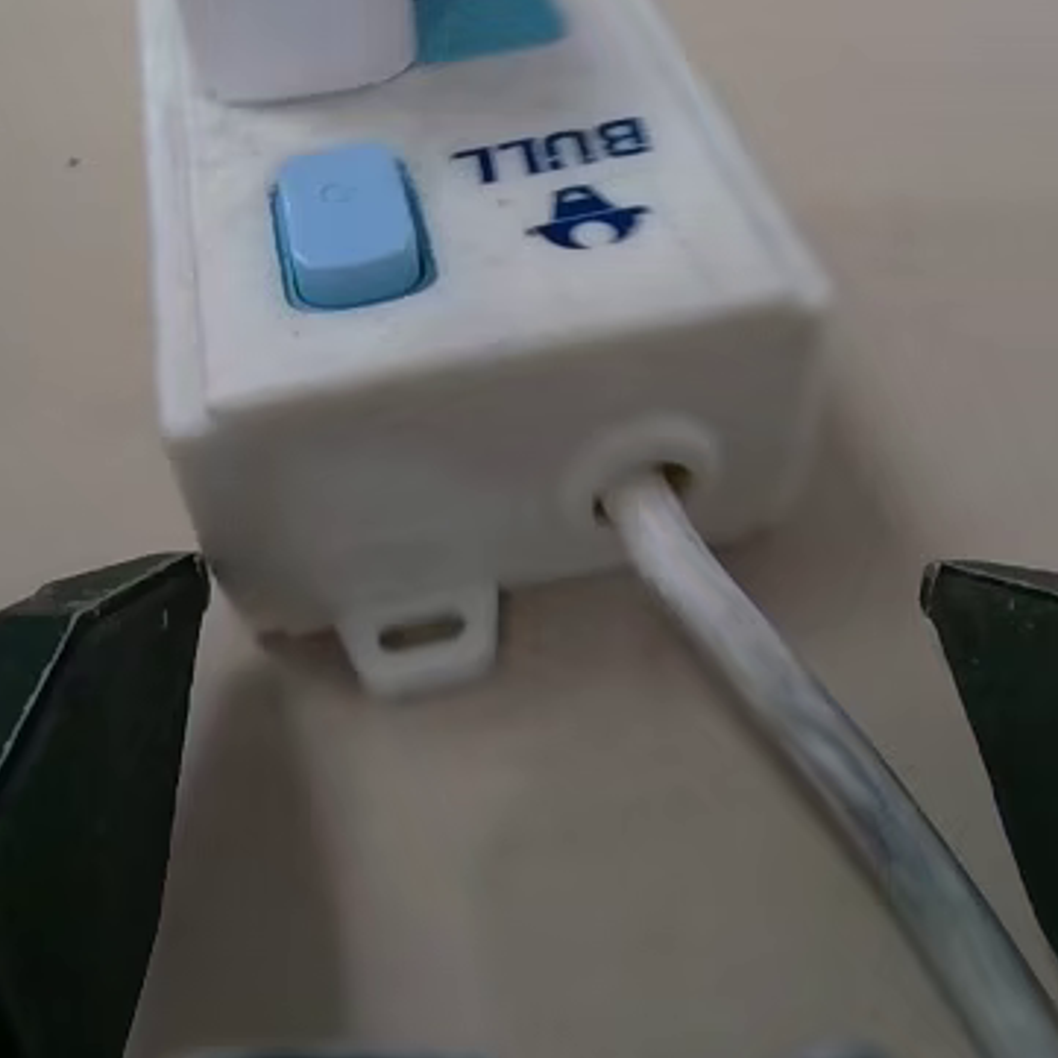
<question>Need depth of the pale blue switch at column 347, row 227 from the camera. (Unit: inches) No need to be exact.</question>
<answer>It's 4 in away.</answer>
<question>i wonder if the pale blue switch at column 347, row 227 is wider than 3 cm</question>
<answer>No.</answer>
